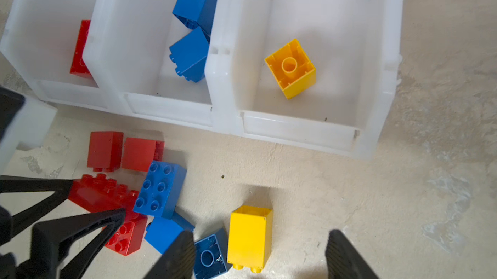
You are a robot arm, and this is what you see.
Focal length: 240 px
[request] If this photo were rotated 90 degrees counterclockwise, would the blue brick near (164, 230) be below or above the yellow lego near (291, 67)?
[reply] below
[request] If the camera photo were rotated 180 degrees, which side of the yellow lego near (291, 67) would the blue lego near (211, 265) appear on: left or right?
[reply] right
